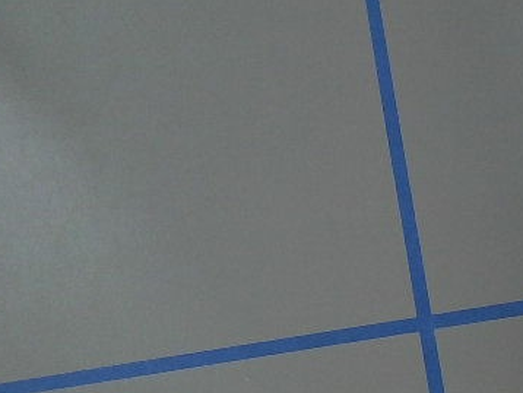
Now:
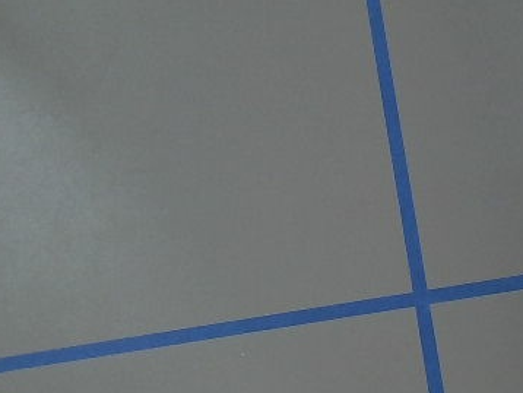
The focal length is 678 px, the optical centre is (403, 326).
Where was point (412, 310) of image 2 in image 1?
[416, 335]
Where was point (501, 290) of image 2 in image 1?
[505, 314]
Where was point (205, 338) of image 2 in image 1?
[208, 363]
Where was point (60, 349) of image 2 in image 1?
[63, 375]
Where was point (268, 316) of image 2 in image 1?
[271, 341]
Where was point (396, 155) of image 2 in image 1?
[400, 179]
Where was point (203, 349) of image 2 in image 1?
[207, 375]
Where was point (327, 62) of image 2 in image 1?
[330, 85]
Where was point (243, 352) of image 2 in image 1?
[246, 378]
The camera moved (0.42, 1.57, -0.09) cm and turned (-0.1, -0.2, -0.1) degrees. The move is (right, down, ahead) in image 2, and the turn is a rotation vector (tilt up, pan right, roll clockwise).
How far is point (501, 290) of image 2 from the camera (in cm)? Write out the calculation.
In image 1: (505, 314)
Lens distortion: small
With the camera's turn undone = (505, 314) rotated by (0.1, 0.2, 0.1) degrees = (507, 313)
Shift in y = 313 - 290 = 23 px
Pixels from centre = 313 - 326 = -13 px
Depth = (focal length * move down - pixels from centre * move ahead) / shift = (678 * 1.57 - (-13) * (-0.09)) / 23 = (1064.46 - 1.17) / 23 = 1063.29 / 23 = 46.2 cm
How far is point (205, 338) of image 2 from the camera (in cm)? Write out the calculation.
In image 1: (208, 363)
Lens distortion: small
With the camera's turn undone = (208, 363) rotated by (0.1, 0.2, 0.1) degrees = (211, 361)
Shift in y = 361 - 338 = 23 px
Pixels from centre = 361 - 326 = 35 px
Depth = (focal length * move down - pixels from centre * move ahead) / shift = (678 * 1.57 - 35 * (-0.09)) / 23 = (1064.46 - (-3.15)) / 23 = 1067.61 / 23 = 46.4 cm
